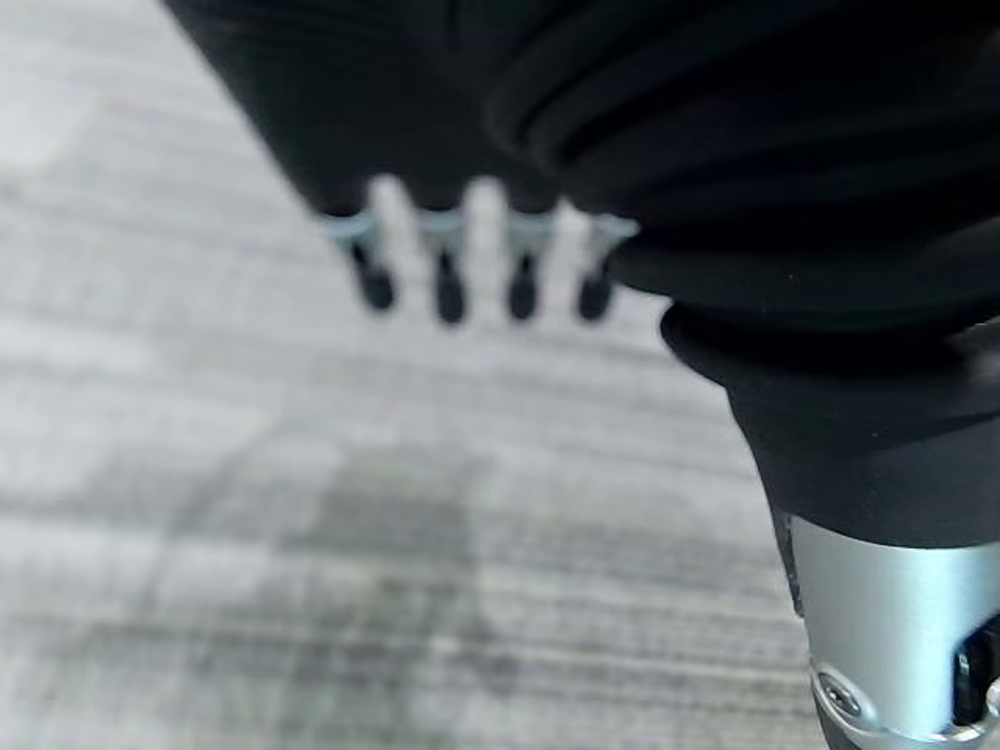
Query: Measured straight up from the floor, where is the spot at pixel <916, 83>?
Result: 9.8 inches.
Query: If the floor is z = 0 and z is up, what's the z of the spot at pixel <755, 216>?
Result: 9.1 inches.
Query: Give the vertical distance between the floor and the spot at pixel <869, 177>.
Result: 9.5 inches.
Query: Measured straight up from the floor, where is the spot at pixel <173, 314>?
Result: 0.0 inches.
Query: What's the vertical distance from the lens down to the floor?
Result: 10.4 inches.
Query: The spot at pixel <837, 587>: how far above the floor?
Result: 7.3 inches.
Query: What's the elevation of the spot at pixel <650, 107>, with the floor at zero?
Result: 9.3 inches.
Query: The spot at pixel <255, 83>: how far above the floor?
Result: 8.6 inches.
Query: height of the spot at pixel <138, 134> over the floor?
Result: 0.0 inches.
